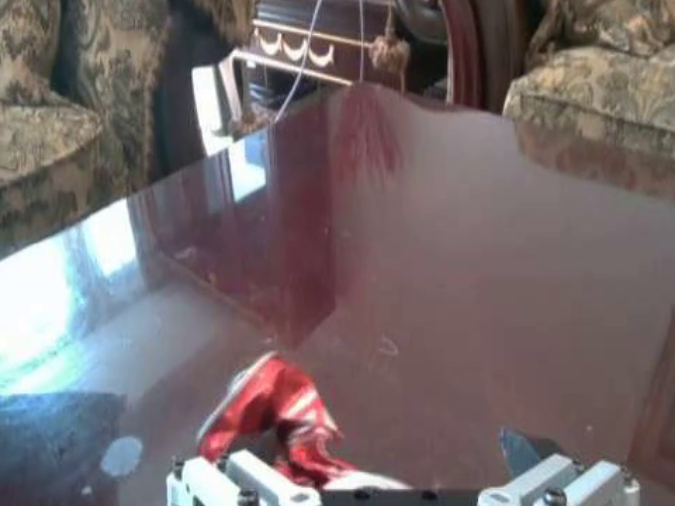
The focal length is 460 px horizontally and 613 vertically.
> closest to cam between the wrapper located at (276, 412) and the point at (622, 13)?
The wrapper located at (276, 412).
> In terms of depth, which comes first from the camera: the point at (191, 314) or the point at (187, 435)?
The point at (187, 435).
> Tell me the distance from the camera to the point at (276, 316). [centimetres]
Approx. 31.4 cm.
